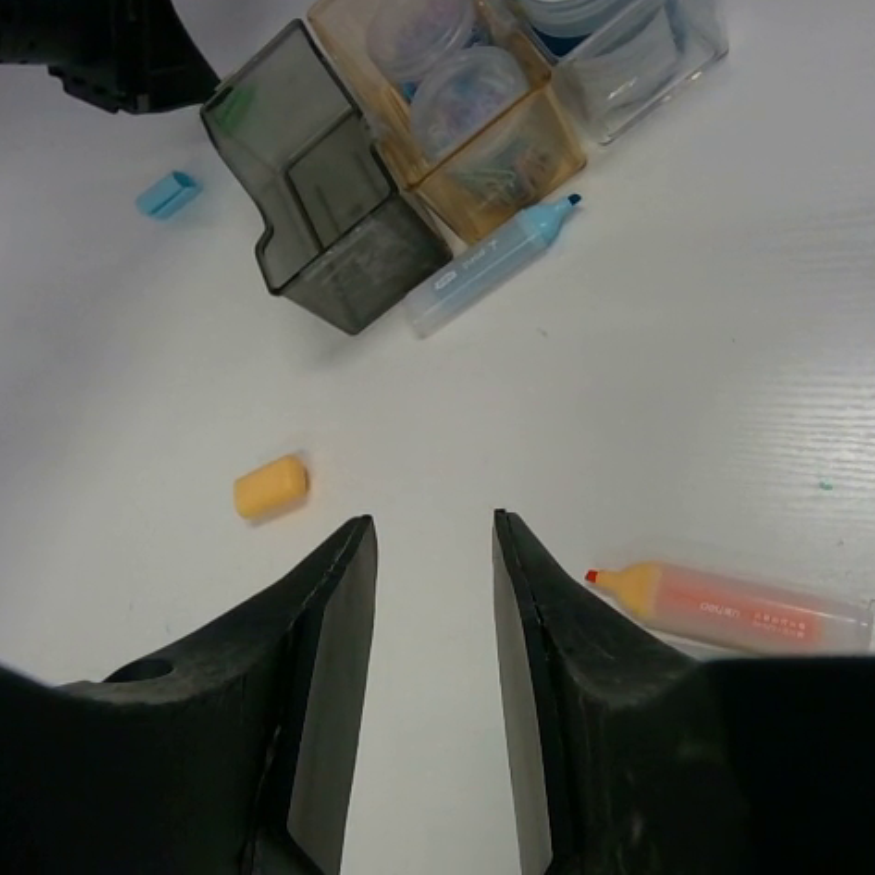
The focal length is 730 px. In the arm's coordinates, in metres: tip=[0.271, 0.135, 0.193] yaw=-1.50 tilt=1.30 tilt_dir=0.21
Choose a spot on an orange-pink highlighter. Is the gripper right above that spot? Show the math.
Orange-pink highlighter: at (735, 609)
Spot straight below the gripper: (651, 628)
Error right in the image ≈ 0.034 m
Error up in the image ≈ 0.003 m
Image right, in the arm's axes = (cos(yaw), sin(yaw)) = (cos(-1.50), sin(-1.50)) = (0.071, -0.997)
Image up, in the arm's axes = (-sin(yaw), cos(yaw)) = (0.997, 0.071)
Move = error right * image right + error up * image up = 0.034 * (0.071, -0.997) + 0.003 * (0.997, 0.071) = (0.005, -0.034) m
Target = tip + move = (0.271, 0.135) + (0.005, -0.034) = (0.276, 0.101) m
Distance to move = sqrt(0.005^2 + (-0.034)^2) = 0.034 m
Lined up (within 0.02 m)? 0.034 >= 0.02, so no
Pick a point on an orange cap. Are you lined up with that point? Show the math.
Orange cap: at (271, 489)
Spot straight below the gripper: (651, 628)
Error right in the image ≈ -0.182 m
Error up in the image ≈ 0.081 m
Image right, in the arm's axes = (cos(yaw), sin(yaw)) = (cos(-1.50), sin(-1.50)) = (0.071, -0.997)
Image up, in the arm's axes = (-sin(yaw), cos(yaw)) = (0.997, 0.071)
Move = error right * image right + error up * image up = -0.182 * (0.071, -0.997) + 0.081 * (0.997, 0.071) = (0.068, 0.187) m
Target = tip + move = (0.271, 0.135) + (0.068, 0.187) = (0.339, 0.322) m
Distance to move = sqrt(0.068^2 + 0.187^2) = 0.199 m
Lined up (within 0.02 m)? 0.199 >= 0.02, so no
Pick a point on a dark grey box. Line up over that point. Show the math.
Dark grey box: at (315, 200)
Spot straight below the gripper: (651, 628)
Error right in the image ≈ -0.172 m
Error up in the image ≈ 0.267 m
Image right, in the arm's axes = (cos(yaw), sin(yaw)) = (cos(-1.50), sin(-1.50)) = (0.071, -0.997)
Image up, in the arm's axes = (-sin(yaw), cos(yaw)) = (0.997, 0.071)
Move = error right * image right + error up * image up = -0.172 * (0.071, -0.997) + 0.267 * (0.997, 0.071) = (0.254, 0.190) m
Target = tip + move = (0.271, 0.135) + (0.254, 0.190) = (0.525, 0.325) m
Distance to move = sqrt(0.254^2 + 0.190^2) = 0.317 m
Lined up to begin with (within 0.02 m)? 0.317 >= 0.02, so no
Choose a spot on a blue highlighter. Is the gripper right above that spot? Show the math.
Blue highlighter: at (498, 267)
Spot straight below the gripper: (651, 628)
Error right in the image ≈ -0.051 m
Error up in the image ≈ 0.175 m
Image right, in the arm's axes = (cos(yaw), sin(yaw)) = (cos(-1.50), sin(-1.50)) = (0.071, -0.997)
Image up, in the arm's axes = (-sin(yaw), cos(yaw)) = (0.997, 0.071)
Move = error right * image right + error up * image up = -0.051 * (0.071, -0.997) + 0.175 * (0.997, 0.071) = (0.171, 0.063) m
Target = tip + move = (0.271, 0.135) + (0.171, 0.063) = (0.442, 0.198) m
Distance to move = sqrt(0.171^2 + 0.063^2) = 0.182 m
Lined up (within 0.02 m)? 0.182 >= 0.02, so no
